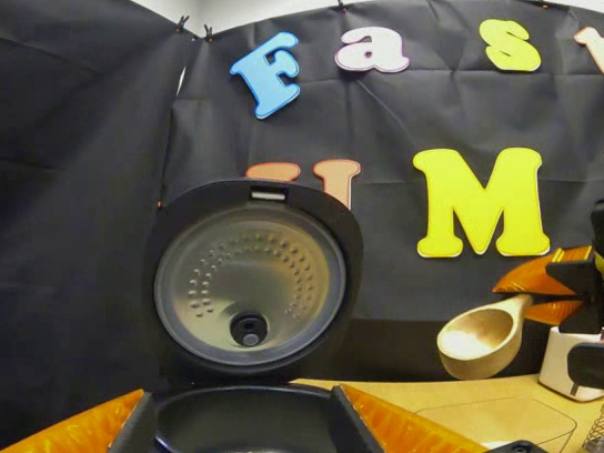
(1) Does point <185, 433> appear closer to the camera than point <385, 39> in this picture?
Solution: Yes.
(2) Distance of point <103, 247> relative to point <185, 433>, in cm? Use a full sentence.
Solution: The segment joining point <185, 433> and point <103, 247> has a length of 75.4cm.
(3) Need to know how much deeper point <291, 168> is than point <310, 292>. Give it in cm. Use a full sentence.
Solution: The distance from the camera to point <291, 168> minus the distance to point <310, 292> comes out to 60.2cm.
